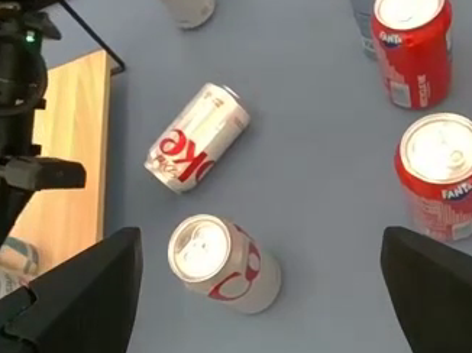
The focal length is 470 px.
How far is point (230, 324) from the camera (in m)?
0.443
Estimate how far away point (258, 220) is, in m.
0.479
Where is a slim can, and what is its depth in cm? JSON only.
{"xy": [411, 23], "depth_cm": 37.5}
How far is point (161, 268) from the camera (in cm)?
49.8
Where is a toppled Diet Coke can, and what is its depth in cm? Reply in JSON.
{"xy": [209, 125], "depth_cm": 49.2}
